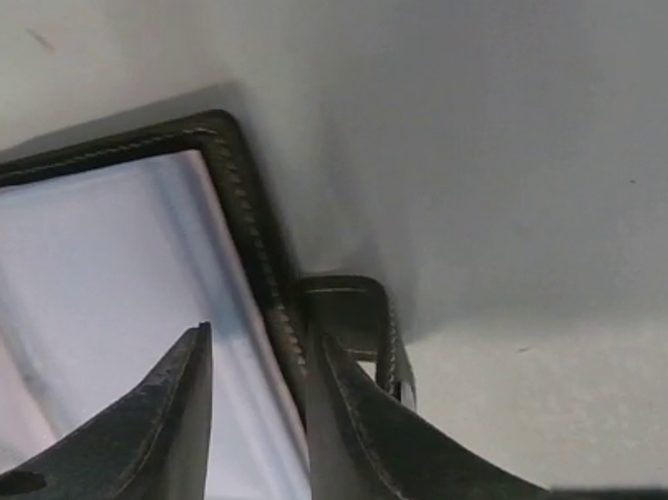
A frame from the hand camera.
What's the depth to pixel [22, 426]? Approx. 19.6cm
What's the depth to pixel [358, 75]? Approx. 13.2cm
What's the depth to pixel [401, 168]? Approx. 13.8cm
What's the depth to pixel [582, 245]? Approx. 13.5cm
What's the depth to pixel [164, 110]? Approx. 14.7cm
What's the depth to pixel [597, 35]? Approx. 11.8cm
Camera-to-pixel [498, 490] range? Approx. 7.3cm
